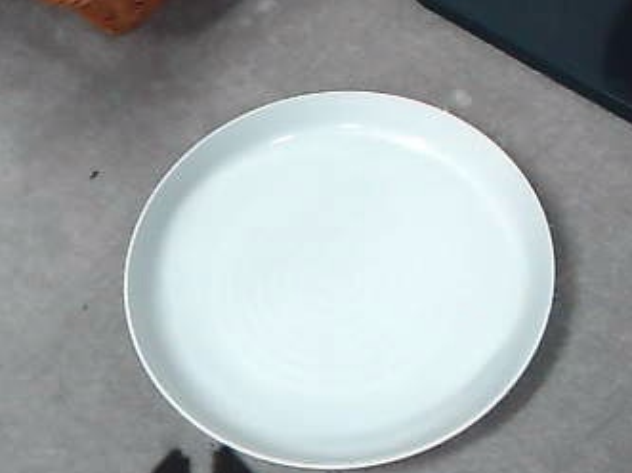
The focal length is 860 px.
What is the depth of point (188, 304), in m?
0.402
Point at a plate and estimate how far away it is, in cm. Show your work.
Position in the image: (338, 275)
Endpoints: (125, 281), (554, 281)
Span in pixels = 554 - 125 = 429 px
Real span ≈ 18.7 cm
Depth = focal length * real span / span in pixels = 860 * 18.7 / 429 = 37.5 cm
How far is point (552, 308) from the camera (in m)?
0.366
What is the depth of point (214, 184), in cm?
42.6
